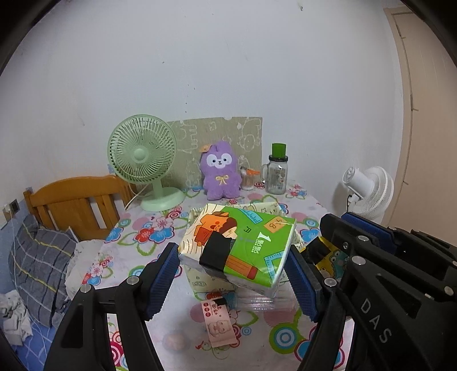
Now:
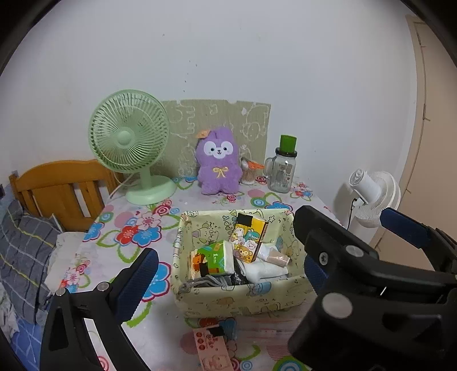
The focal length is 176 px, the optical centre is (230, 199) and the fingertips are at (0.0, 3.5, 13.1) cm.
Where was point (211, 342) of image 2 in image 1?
[216, 310]
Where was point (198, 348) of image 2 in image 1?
[205, 315]
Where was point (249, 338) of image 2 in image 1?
[248, 307]
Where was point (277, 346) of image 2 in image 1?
[272, 314]
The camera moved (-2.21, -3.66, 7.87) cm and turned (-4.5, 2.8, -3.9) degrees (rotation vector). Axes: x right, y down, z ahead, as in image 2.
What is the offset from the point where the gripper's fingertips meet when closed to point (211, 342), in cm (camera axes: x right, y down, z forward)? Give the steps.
Match in image 1: (216, 310)
Lens distortion: too large to triangulate
Depth by eye ≈ 18.2 cm
Right of the camera ≈ -2.6 cm
Down from the camera ≈ 19.7 cm
From the fingertips = (right, down, depth) - fingertips = (-2.6, 19.7, 18.2) - (0.0, 3.5, 13.1) = (-2.6, 16.2, 5.1) cm
Between the fingers? no
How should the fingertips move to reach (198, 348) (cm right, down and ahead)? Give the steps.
Match in image 1: (205, 315)
Lens distortion: too large to triangulate
Depth by eye ≈ 17.1 cm
Right of the camera ≈ -4.3 cm
Down from the camera ≈ 20.3 cm
From the fingertips = (right, down, depth) - fingertips = (-4.3, 20.3, 17.1) - (0.0, 3.5, 13.1) = (-4.3, 16.8, 4.0) cm
Between the fingers? no
